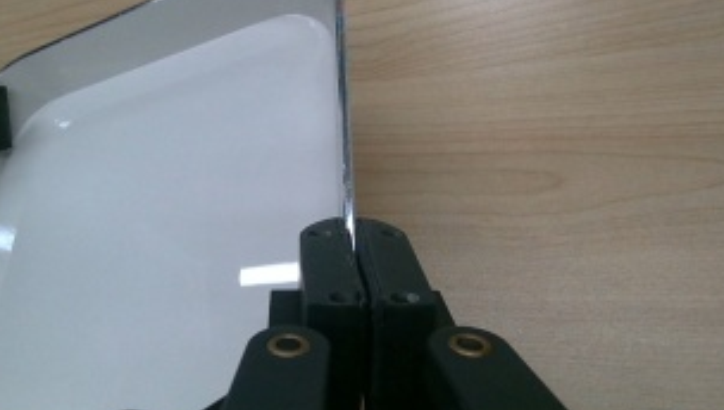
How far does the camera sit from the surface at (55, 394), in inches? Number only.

5.9

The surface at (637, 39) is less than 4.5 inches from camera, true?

nope

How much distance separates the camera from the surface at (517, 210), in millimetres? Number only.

154

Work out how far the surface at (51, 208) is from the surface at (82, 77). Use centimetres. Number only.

5.3

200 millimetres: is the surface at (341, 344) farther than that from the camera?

nope

